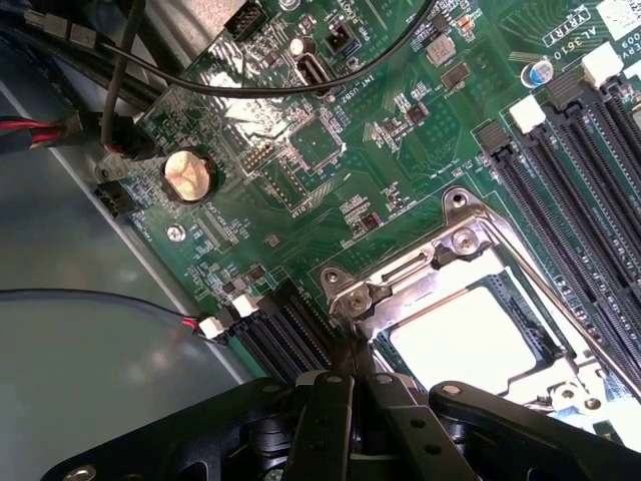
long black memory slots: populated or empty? empty
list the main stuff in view motherboard, coin battery, CPU socket, memory slots, cables, black gripper
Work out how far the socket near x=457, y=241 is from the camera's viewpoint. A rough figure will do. 14cm
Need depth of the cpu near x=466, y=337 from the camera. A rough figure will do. 15cm
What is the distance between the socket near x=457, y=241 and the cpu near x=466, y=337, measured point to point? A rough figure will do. 4cm
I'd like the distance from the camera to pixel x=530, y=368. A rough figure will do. 14cm
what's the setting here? Inside a grey metal computer chassis with a green circuit board mounted in it.
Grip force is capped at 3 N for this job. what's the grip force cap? 3 N
